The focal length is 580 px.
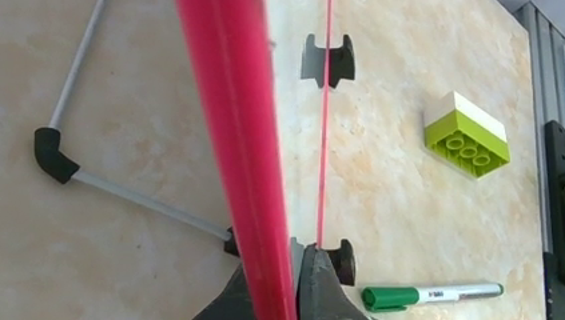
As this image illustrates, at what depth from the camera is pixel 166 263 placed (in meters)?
0.266

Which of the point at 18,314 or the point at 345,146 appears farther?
the point at 345,146

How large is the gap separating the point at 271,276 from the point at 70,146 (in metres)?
0.207

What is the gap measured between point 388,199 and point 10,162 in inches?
9.50

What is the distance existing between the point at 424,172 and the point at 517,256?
0.115 m

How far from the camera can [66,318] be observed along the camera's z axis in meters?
0.227

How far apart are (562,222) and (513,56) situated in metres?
0.210

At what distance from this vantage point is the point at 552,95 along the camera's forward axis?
0.663m

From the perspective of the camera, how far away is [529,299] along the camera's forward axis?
1.476 ft

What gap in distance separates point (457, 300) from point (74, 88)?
275mm

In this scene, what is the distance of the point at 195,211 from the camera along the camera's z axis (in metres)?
0.290

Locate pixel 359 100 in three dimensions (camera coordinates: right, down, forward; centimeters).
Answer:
(5.6, -4.3, 42.4)

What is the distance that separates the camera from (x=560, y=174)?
1.858 feet

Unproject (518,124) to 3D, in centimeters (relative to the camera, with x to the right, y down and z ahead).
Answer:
(23.8, -3.5, 58.0)

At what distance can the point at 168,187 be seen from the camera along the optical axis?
11.26 inches

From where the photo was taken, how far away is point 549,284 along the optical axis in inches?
18.73

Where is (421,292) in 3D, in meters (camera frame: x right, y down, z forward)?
(0.087, 0.083, 0.356)

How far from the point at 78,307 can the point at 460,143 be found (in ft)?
1.047

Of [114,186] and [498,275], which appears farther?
[498,275]

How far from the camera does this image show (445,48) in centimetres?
54.9

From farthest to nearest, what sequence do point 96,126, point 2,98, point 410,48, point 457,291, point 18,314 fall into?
point 410,48 → point 457,291 → point 96,126 → point 2,98 → point 18,314

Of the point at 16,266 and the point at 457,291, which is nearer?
the point at 16,266

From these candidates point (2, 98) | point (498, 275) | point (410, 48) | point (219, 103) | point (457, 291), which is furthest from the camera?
point (410, 48)
